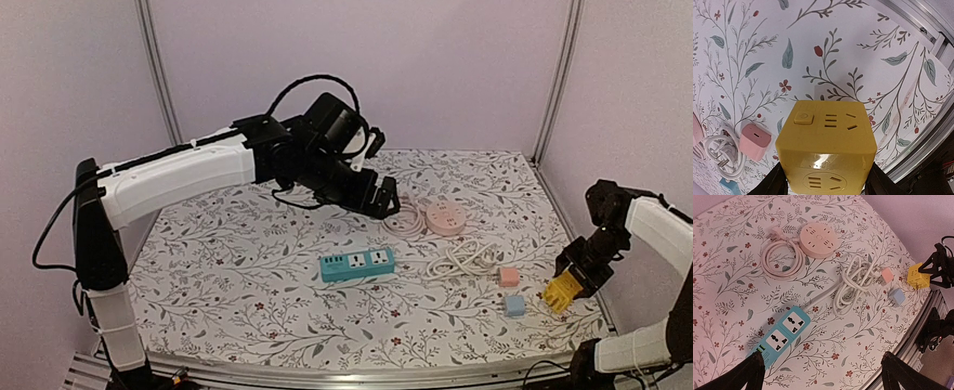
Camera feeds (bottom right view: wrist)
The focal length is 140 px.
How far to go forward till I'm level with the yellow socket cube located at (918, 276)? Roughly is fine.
28cm.

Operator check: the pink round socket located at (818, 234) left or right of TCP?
Left.

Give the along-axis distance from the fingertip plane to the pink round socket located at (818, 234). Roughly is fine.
31cm.

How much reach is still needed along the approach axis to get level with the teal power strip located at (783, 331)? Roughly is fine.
14cm.

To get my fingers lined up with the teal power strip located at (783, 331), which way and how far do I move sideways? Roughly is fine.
Left by 8cm.

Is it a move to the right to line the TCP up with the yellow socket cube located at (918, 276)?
Yes.

